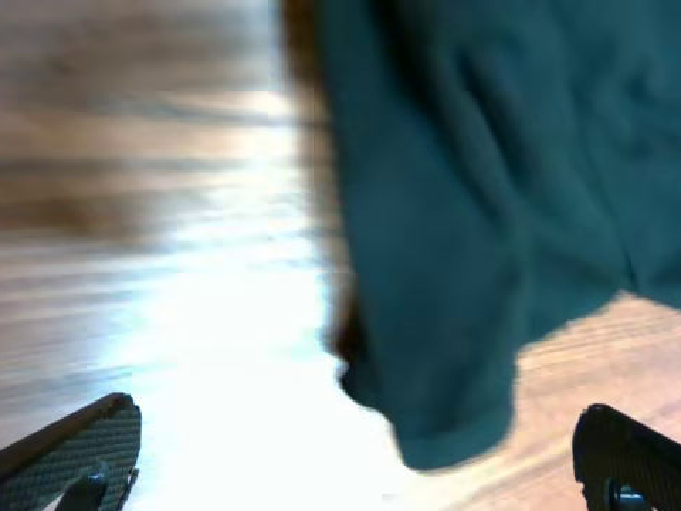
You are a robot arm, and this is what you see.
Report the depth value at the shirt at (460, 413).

I'd say 14.1 cm.

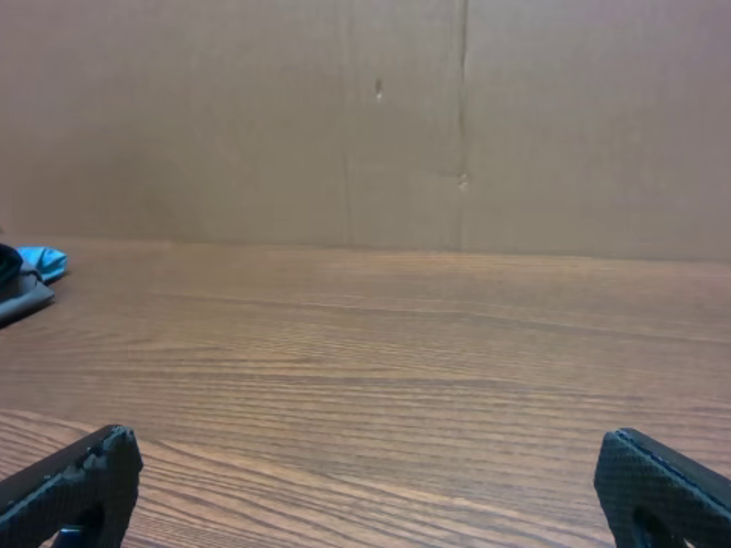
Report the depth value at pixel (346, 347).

I'd say 46.4 cm.

